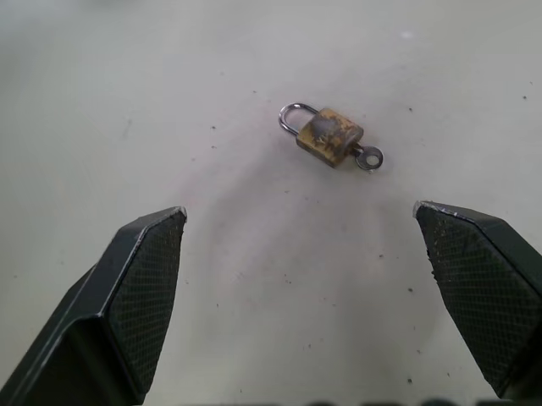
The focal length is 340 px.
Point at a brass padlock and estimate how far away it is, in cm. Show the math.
Position in the image: (330, 135)
Edges: (318, 157), (344, 116)
Apparent size = sqrt((344 - 318)^2 + (157 - 116)^2) = 49 px
True size ≈ 2.2 cm
Depth = focal length * true size / apparent size = 340 * 2.2 / 49 = 15.3 cm
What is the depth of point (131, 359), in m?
0.063
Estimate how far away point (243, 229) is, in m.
0.144
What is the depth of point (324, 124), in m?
0.149
